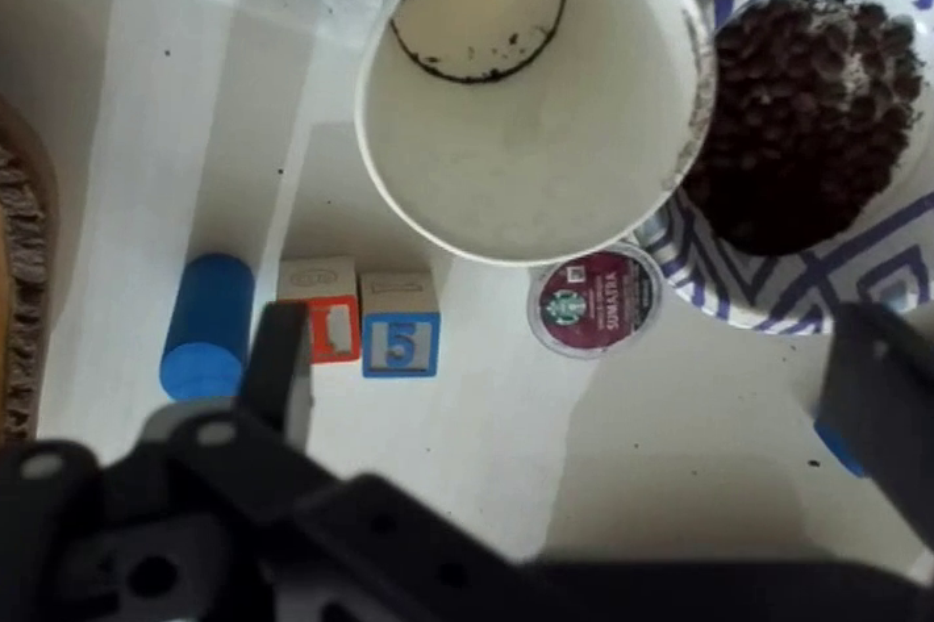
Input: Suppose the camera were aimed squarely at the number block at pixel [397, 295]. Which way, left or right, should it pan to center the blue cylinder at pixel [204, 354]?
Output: left
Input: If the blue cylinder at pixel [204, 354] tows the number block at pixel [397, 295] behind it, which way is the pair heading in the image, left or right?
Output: left
